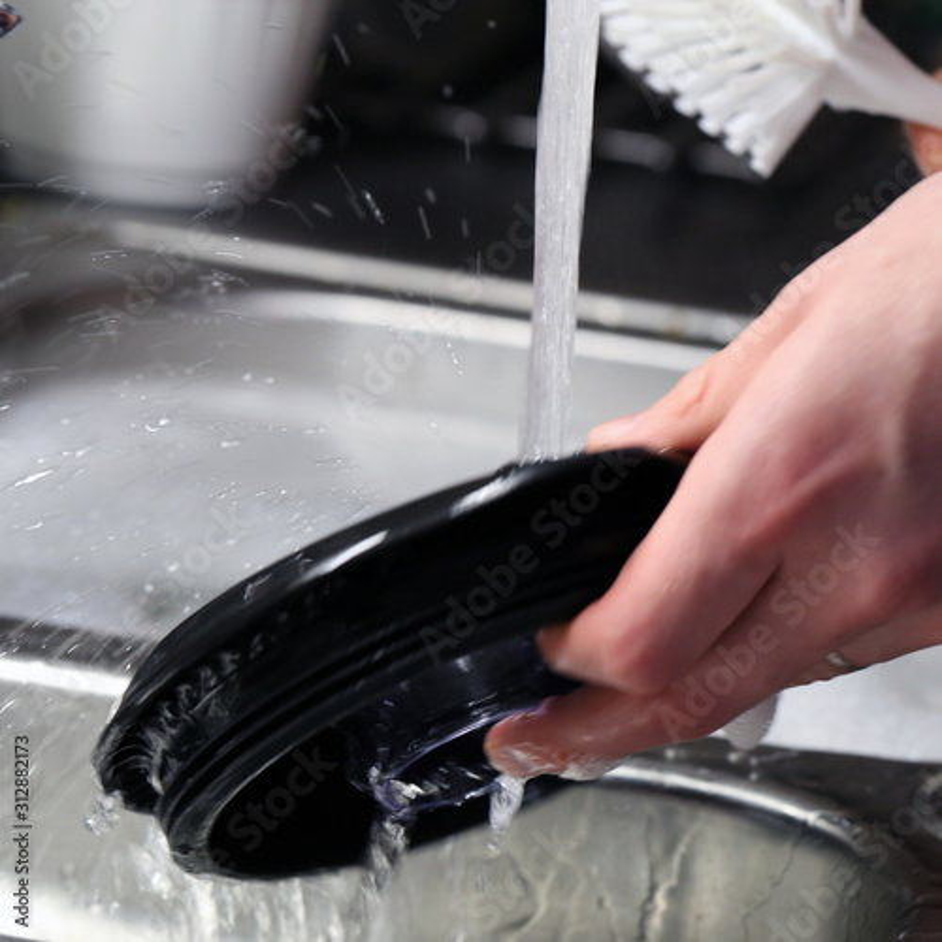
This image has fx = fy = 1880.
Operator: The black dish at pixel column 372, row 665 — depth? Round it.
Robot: approx. 17in
